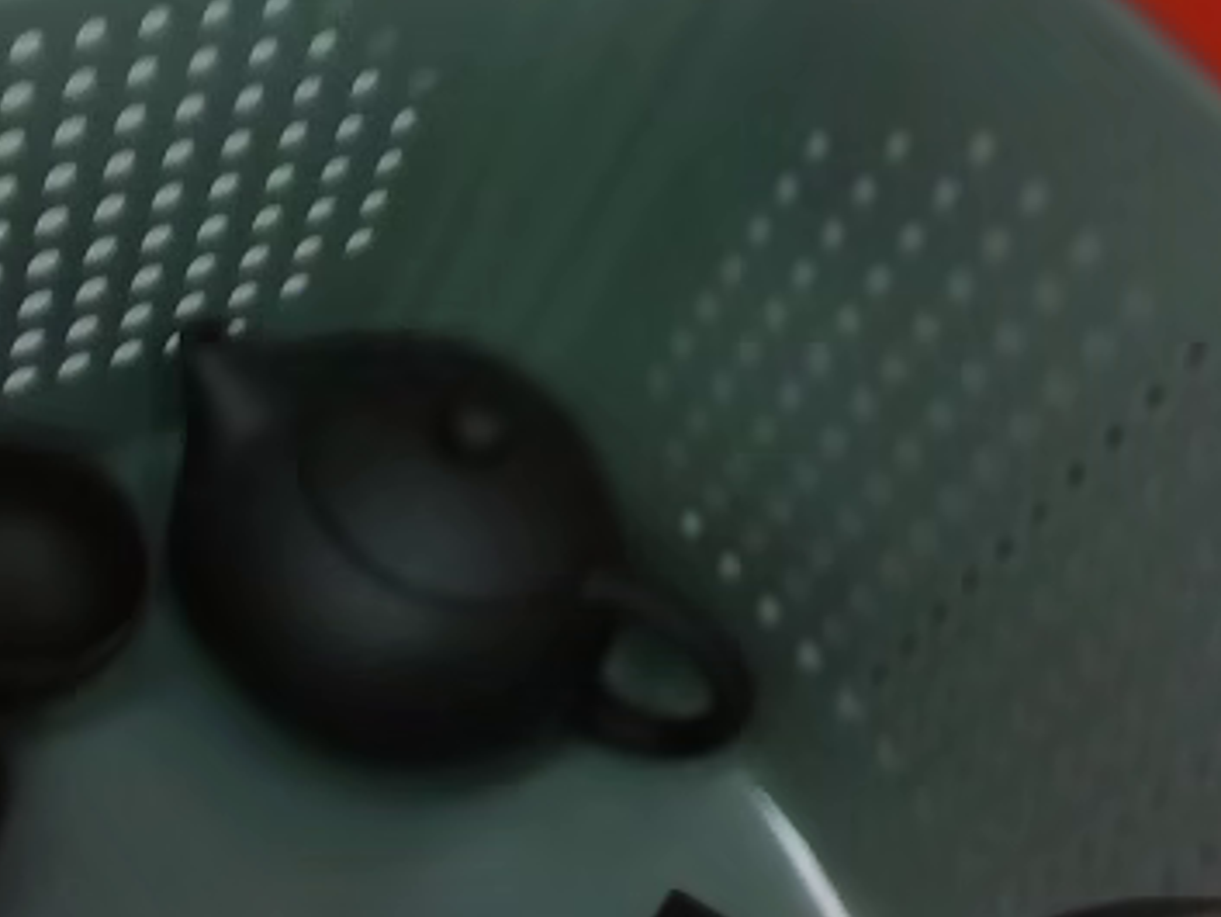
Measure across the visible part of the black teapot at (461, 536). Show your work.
True size ≈ 7.0 cm
Edge pixels: (457, 757), (465, 345)
Size in pixels = √((465 − 457)² + (757 − 345)²) = 412 px
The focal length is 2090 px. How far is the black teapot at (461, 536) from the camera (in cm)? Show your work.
Distance from the camera = focal length × true size ÷ size in pixels = 2090 × 7.0 ÷ 412 = 35.5 cm
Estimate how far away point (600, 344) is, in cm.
38.1
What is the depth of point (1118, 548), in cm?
30.3
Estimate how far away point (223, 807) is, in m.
0.355
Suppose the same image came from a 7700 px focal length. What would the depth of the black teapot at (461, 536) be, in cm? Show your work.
Distance from the camera = focal length × true size ÷ size in pixels = 7700 × 7.0 ÷ 412 = 130.8 cm
